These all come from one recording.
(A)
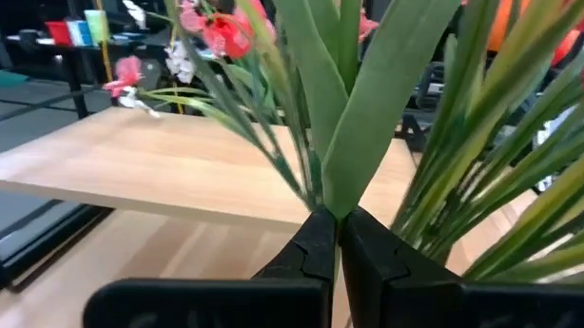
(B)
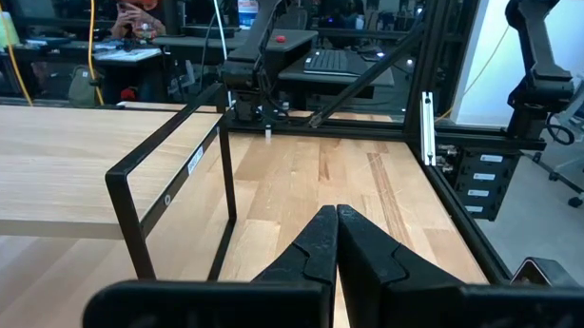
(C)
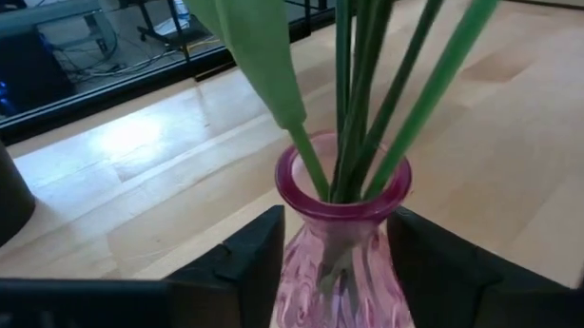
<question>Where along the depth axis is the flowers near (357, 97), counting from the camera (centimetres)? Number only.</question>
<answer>7.8</answer>
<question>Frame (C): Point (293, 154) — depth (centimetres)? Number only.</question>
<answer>9.3</answer>
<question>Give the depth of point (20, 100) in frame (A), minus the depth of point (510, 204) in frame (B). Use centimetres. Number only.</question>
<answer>129.9</answer>
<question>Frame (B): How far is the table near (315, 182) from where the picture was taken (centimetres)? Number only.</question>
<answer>51.1</answer>
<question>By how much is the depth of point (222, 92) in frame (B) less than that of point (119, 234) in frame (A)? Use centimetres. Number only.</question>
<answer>9.8</answer>
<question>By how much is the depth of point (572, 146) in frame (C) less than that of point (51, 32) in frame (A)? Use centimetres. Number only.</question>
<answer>179.8</answer>
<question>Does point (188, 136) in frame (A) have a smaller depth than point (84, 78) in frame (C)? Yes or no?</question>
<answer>yes</answer>
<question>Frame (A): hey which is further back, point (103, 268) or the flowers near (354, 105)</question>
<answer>point (103, 268)</answer>
